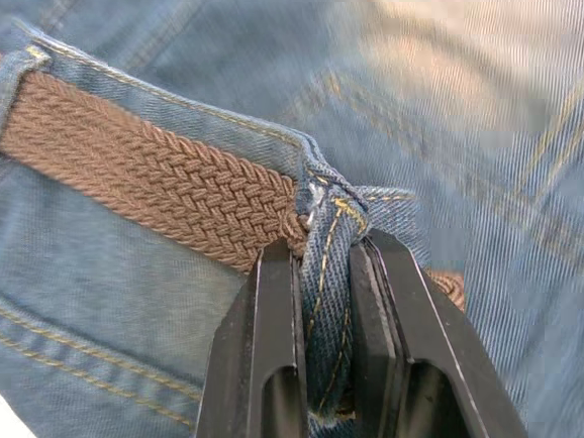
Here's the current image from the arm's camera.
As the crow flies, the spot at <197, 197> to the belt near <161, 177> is 13 mm.
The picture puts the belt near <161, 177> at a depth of 110 mm.
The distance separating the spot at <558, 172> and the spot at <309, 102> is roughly 76 mm.
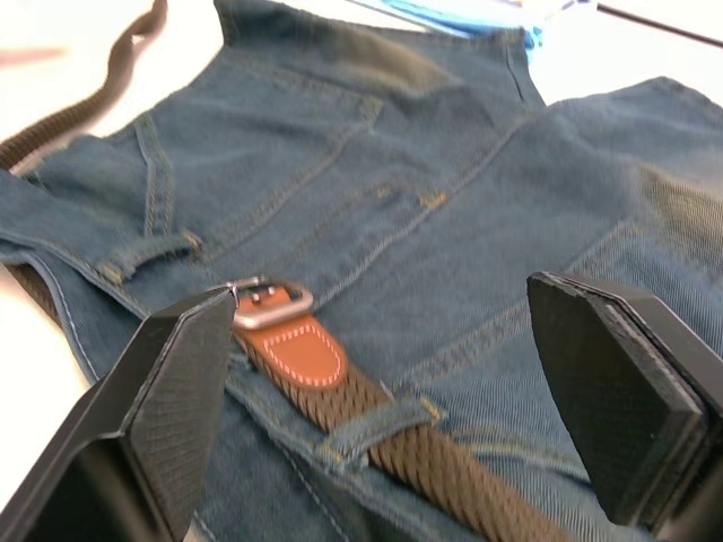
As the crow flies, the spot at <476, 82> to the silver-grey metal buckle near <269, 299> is 279 mm.
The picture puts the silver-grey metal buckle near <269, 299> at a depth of 199 mm.
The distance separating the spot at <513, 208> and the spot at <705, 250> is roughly 120 mm.
